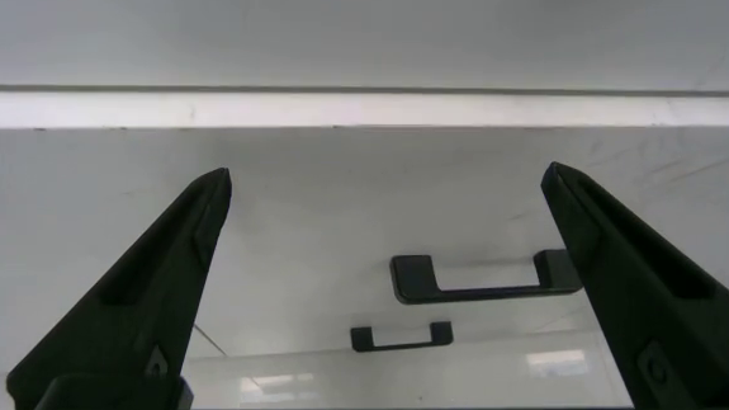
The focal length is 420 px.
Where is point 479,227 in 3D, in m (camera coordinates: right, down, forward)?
(0.052, 0.010, 0.189)

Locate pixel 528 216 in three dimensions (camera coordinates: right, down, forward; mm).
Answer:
(72, 5, 185)

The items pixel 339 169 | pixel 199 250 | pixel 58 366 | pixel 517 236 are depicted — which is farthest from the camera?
pixel 517 236

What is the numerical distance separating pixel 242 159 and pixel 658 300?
0.110 metres

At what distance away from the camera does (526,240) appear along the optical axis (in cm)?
20.7

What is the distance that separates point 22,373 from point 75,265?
5.30 inches

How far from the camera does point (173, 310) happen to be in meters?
0.084

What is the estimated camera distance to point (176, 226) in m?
0.097

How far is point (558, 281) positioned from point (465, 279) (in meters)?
0.049

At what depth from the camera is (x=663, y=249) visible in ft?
0.290

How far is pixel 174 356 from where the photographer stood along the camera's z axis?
0.280ft

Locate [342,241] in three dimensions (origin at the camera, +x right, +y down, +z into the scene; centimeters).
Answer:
(-1.0, 1.6, 18.4)

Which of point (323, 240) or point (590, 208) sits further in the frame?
point (323, 240)

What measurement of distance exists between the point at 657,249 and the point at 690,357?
0.080ft

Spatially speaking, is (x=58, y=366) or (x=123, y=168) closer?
(x=58, y=366)

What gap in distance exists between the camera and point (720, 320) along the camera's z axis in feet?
0.243

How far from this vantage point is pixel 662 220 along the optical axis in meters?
0.201

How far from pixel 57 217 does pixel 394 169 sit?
12.1 centimetres

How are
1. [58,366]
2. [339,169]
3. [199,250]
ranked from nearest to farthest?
[58,366] < [199,250] < [339,169]

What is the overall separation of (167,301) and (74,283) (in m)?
0.147

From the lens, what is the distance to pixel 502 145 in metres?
0.141

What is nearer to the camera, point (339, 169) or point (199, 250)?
point (199, 250)

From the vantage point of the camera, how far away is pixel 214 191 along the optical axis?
0.115m
